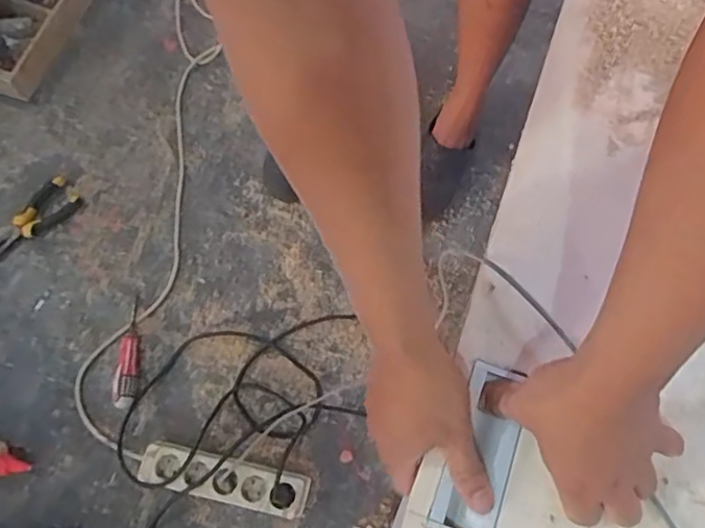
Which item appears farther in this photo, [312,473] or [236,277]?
[236,277]

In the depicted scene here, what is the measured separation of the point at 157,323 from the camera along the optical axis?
107.7 cm

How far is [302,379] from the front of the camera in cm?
104.1

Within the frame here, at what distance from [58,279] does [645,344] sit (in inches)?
41.51

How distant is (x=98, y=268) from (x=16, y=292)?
0.148 m

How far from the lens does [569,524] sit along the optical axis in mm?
446

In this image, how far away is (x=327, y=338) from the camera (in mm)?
1058

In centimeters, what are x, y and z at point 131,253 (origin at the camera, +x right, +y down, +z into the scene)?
(-39.9, -2.1, 112.0)

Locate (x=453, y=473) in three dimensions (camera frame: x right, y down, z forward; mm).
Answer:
(74, 153, 442)

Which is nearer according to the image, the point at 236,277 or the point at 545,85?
the point at 545,85

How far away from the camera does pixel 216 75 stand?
4.021ft

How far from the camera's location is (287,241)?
1.114 meters

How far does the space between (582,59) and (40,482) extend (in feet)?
3.277

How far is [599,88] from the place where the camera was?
0.548 metres

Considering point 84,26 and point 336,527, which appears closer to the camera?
point 336,527

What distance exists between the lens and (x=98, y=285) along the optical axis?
1104 millimetres

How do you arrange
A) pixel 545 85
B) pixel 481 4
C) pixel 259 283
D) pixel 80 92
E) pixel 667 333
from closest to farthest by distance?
pixel 667 333 → pixel 545 85 → pixel 481 4 → pixel 259 283 → pixel 80 92

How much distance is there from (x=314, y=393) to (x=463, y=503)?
23.73 inches

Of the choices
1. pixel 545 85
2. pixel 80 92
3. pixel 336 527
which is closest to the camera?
pixel 545 85

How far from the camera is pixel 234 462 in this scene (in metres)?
0.911

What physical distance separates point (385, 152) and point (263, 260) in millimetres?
798

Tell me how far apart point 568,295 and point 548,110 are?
17.8 centimetres

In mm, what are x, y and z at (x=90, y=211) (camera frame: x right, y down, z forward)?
(-485, -99, 1144)
